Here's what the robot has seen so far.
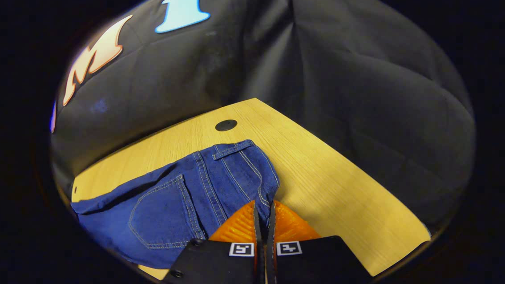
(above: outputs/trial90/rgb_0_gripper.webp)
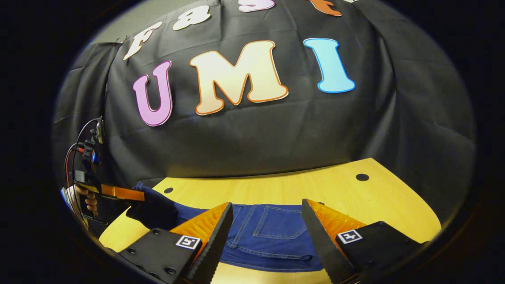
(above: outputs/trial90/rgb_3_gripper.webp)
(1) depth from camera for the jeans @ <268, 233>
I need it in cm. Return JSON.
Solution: {"result_cm": 26.9}
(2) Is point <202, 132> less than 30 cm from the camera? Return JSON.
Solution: {"result": false}
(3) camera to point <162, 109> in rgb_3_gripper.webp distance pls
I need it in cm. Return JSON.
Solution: {"result_cm": 53.7}
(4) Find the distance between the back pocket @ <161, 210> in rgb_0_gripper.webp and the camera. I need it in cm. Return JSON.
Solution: {"result_cm": 15.1}
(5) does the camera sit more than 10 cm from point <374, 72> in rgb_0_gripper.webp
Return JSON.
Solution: {"result": true}
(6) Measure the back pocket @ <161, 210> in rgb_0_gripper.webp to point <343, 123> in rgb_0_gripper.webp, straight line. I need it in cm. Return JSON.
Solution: {"result_cm": 62.4}
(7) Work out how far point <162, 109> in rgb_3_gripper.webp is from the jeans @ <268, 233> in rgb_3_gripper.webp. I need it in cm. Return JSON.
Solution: {"result_cm": 66.0}
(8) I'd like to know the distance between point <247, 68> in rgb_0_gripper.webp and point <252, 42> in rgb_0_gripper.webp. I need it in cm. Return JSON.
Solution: {"result_cm": 10.0}
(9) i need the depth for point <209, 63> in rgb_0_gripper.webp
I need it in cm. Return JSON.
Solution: {"result_cm": 31.6}
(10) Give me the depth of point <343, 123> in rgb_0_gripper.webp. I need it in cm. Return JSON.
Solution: {"result_cm": 47.8}
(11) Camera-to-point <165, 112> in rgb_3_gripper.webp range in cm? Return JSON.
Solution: {"result_cm": 54.1}
